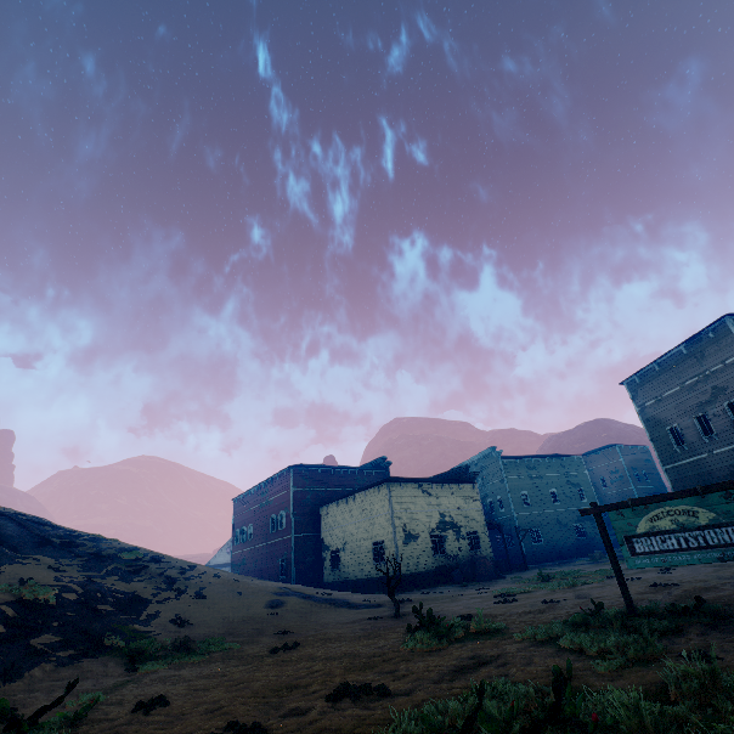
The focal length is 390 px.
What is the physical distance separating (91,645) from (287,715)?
9.21m

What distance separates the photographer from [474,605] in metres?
13.0

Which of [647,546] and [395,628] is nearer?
[647,546]

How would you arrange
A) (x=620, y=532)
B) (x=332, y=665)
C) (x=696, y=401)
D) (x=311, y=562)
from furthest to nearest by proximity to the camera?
(x=311, y=562) → (x=696, y=401) → (x=620, y=532) → (x=332, y=665)

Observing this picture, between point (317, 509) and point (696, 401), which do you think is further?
point (317, 509)

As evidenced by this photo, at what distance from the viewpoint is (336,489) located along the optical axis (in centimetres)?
3876

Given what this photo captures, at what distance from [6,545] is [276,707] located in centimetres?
1735

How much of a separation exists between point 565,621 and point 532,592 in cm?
772

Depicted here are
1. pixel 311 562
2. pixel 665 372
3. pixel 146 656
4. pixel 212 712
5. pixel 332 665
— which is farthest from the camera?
pixel 311 562

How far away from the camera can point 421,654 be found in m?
7.30

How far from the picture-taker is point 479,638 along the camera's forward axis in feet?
26.0

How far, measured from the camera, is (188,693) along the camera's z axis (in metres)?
6.75

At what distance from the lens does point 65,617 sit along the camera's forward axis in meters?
11.4

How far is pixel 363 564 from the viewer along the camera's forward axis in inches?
1134

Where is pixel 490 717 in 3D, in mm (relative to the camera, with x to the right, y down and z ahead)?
(1059, 3009, 3257)

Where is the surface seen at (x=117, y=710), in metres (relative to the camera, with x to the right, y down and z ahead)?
(-4.05, 5.61, 6.35)

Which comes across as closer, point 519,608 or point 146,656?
point 146,656

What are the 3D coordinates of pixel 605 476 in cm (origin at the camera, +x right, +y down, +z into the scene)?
(3592, 1675, 5728)

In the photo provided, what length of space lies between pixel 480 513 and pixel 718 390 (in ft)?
62.0

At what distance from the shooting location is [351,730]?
424 centimetres

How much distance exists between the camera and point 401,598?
1808cm

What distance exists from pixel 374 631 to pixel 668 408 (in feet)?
75.8

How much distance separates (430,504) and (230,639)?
66.1 feet
